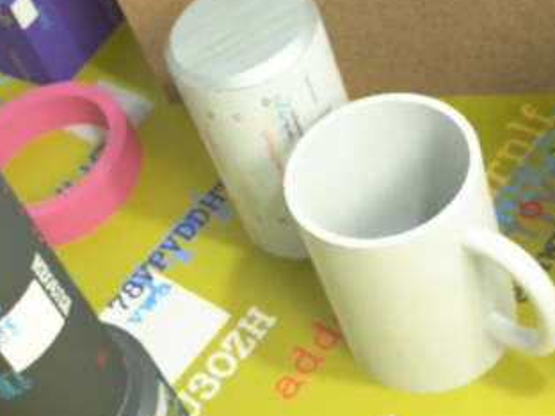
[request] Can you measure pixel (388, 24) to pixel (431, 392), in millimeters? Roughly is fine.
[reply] 177 mm.
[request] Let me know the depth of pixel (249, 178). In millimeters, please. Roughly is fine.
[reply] 526 mm.
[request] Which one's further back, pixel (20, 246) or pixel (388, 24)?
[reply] Pixel (388, 24).
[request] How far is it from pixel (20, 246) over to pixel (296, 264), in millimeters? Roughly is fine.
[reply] 240 mm.
